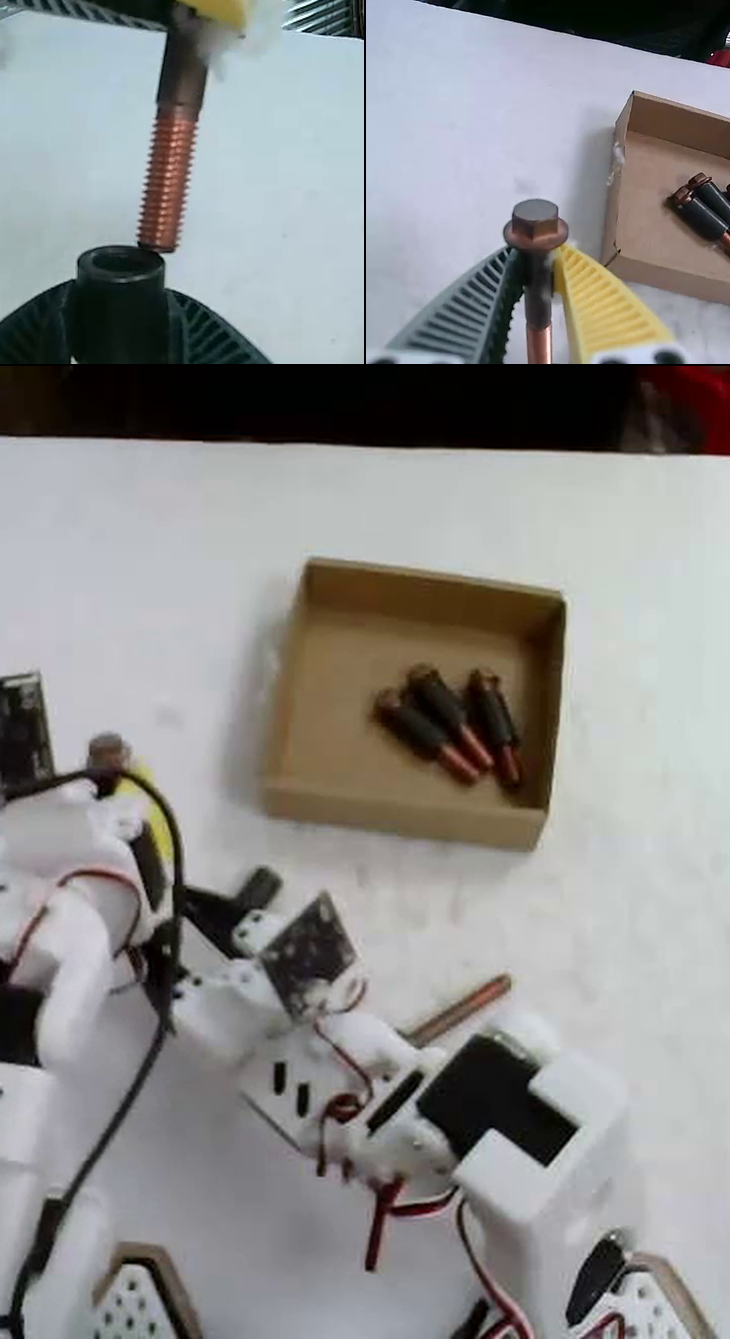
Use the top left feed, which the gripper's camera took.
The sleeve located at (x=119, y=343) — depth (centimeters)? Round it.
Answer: 11 cm.
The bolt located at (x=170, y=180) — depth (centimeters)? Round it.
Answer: 12 cm.
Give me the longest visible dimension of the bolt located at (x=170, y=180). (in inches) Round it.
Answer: 2 in.
